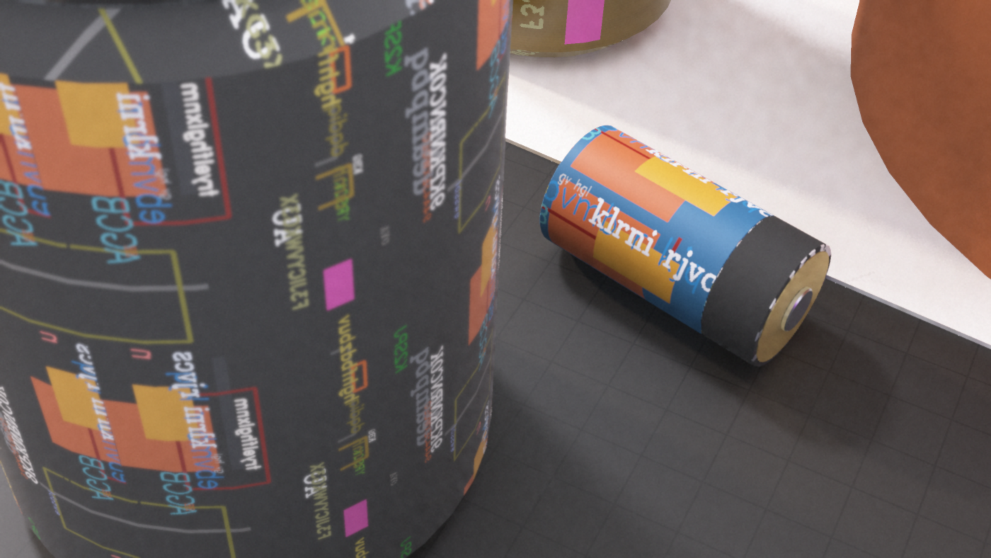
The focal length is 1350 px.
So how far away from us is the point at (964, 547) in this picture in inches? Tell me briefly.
Roughly 9.0 inches.
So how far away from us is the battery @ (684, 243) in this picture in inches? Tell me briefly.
Roughly 9.6 inches.
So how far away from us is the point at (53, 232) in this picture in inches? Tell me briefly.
Roughly 5.9 inches.
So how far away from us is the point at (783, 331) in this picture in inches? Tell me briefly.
Roughly 9.9 inches.
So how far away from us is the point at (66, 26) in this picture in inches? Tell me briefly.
Roughly 5.2 inches.
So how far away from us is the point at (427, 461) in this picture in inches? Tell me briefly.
Roughly 8.0 inches.
